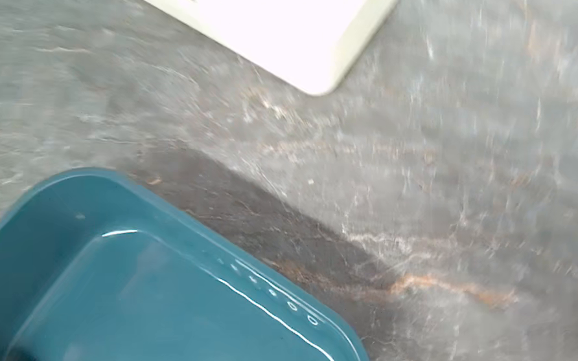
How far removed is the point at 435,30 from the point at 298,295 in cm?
25.8

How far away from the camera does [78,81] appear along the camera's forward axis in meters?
0.41

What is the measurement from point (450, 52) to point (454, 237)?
0.16 metres

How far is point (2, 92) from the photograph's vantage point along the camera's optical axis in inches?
16.46

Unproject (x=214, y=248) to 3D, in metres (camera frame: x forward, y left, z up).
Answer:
(0.278, 0.044, -0.040)

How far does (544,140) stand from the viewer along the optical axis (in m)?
0.32

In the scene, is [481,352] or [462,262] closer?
[481,352]

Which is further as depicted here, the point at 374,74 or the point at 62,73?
the point at 62,73

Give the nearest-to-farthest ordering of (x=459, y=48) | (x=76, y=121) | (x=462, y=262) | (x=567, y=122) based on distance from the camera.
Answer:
(x=462, y=262) < (x=567, y=122) < (x=459, y=48) < (x=76, y=121)

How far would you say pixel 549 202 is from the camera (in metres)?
0.30

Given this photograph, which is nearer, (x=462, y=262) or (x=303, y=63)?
(x=462, y=262)

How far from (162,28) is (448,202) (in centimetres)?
29.0

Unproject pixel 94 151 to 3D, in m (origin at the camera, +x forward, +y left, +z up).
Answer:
(0.380, 0.151, 0.020)

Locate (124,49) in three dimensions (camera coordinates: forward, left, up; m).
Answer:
(0.418, 0.139, 0.105)

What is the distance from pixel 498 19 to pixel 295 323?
0.30m

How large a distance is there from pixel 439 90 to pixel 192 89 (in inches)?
8.15

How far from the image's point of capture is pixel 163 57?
16.08 inches

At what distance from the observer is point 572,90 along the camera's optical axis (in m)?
0.33

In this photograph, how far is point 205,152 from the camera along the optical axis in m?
0.36

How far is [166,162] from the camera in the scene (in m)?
0.37

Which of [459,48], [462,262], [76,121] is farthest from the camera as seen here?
[76,121]

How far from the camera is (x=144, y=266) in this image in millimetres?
328

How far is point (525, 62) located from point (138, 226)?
0.34 metres
